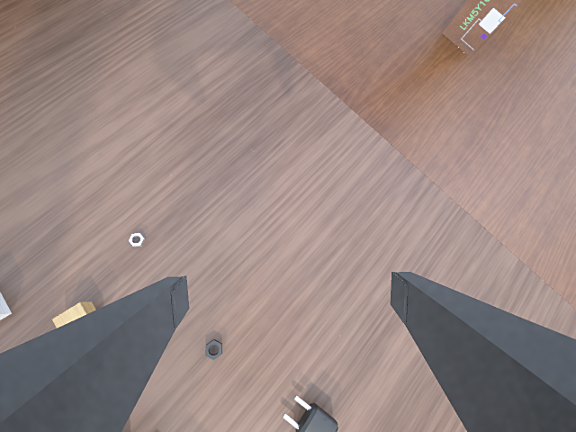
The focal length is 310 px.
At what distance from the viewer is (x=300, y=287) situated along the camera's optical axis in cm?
34.7

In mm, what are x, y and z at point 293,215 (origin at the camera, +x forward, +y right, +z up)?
(367, 7, 1)

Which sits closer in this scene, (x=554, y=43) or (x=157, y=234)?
(x=157, y=234)

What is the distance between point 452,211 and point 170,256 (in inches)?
13.84

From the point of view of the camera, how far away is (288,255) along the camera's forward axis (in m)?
0.35

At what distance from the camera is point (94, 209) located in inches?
13.06

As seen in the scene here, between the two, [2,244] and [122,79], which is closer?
[2,244]

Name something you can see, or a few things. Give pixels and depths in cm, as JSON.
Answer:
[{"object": "charger", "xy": [313, 419], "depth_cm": 29.5}, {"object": "nut", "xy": [218, 354], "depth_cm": 30.8}]

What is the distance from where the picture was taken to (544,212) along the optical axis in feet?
4.43

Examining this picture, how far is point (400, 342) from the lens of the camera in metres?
0.35

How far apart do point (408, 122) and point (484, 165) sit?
38.7 centimetres

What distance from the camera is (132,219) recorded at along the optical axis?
33.6cm

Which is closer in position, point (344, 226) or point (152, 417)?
point (152, 417)

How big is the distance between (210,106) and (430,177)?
1.15 m

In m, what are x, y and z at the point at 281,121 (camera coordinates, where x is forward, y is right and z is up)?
(0.397, -0.009, 0.122)

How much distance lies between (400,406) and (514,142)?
1.53 m

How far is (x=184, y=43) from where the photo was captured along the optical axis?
15.85 inches

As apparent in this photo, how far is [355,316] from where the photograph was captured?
0.35 meters
